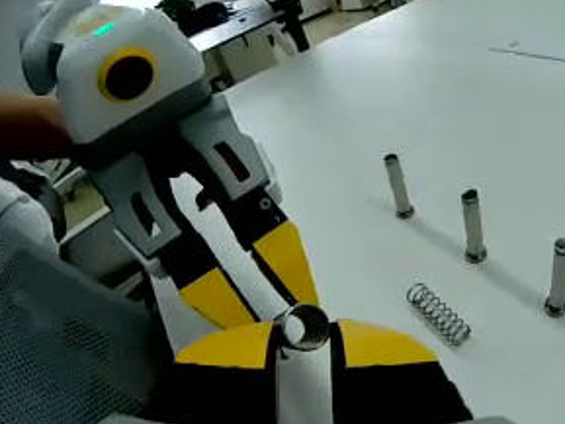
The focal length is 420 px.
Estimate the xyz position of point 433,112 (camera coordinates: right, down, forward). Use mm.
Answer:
(182, -116, 463)

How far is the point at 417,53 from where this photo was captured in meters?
0.639

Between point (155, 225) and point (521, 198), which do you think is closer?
point (155, 225)

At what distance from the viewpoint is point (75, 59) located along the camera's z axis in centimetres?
15.2

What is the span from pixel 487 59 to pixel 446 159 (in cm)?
25.8

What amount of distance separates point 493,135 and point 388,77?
0.262 metres

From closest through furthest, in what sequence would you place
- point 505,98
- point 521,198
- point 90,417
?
point 90,417 → point 521,198 → point 505,98

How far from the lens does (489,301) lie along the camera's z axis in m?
0.244

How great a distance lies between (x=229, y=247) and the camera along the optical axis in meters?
0.403

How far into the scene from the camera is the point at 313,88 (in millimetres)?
672

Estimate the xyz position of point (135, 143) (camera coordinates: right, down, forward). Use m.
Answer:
(-0.075, -0.033, 0.200)

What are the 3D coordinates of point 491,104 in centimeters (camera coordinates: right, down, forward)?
(24.4, -11.7, 42.4)

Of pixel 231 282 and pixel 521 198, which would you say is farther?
pixel 521 198

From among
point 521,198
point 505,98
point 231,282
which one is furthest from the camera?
point 505,98

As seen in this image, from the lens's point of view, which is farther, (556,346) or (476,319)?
(476,319)

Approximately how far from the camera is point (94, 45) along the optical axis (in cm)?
15.3

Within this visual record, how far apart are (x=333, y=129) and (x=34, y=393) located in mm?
448

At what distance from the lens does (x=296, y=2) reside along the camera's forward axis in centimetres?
102.2

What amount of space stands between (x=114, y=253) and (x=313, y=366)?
33.68 inches

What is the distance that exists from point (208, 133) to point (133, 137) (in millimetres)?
38

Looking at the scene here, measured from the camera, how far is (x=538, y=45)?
1.622 feet

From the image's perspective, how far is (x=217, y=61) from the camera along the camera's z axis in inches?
118.47

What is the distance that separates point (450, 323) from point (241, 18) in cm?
111.0
